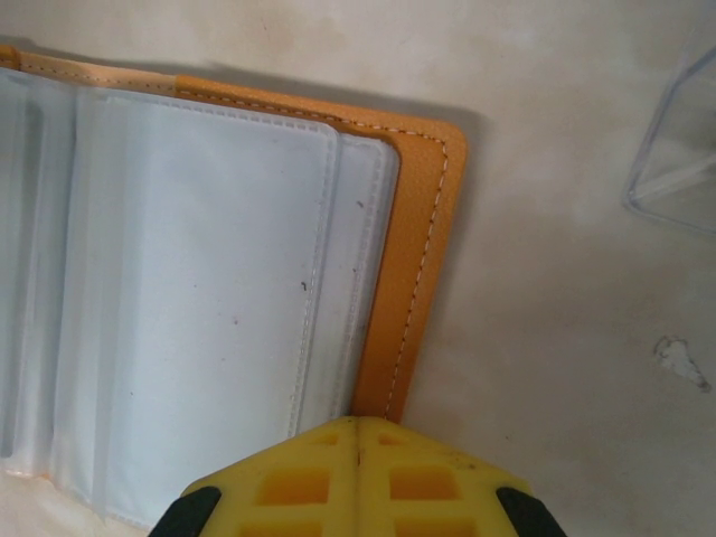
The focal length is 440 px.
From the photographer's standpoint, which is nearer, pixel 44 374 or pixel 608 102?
pixel 608 102

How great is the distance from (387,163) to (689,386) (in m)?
0.07

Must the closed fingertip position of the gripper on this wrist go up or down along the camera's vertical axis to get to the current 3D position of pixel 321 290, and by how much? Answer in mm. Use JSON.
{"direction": "up", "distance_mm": 32}

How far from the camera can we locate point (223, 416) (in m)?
0.09

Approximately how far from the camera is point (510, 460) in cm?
9.0

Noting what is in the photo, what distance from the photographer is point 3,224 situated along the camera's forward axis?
0.313ft

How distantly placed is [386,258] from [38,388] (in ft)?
0.29

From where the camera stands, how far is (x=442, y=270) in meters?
0.09

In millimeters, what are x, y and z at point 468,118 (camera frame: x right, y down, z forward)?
(21, -29, 82)

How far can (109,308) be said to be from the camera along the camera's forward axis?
0.309 ft

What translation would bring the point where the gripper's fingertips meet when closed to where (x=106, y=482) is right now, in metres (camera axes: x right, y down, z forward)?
(-0.060, 0.014, 0.010)

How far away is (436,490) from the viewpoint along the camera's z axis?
0.07 m

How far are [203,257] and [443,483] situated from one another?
0.197ft

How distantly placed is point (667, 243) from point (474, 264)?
34 mm

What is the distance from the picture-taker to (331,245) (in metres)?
0.08

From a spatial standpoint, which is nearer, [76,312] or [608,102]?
[608,102]

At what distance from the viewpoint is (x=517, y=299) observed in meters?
0.09

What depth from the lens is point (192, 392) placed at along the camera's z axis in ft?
0.30

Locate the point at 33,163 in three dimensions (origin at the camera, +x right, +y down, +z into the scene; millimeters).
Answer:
(-69, -23, 92)

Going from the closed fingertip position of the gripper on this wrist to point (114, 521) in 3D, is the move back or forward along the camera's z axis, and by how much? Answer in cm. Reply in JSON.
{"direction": "forward", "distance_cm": 2.3}

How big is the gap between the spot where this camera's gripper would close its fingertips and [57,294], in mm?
74

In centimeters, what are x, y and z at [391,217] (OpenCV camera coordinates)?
(0.6, -1.0, 8.2)

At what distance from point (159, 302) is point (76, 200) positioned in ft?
0.09
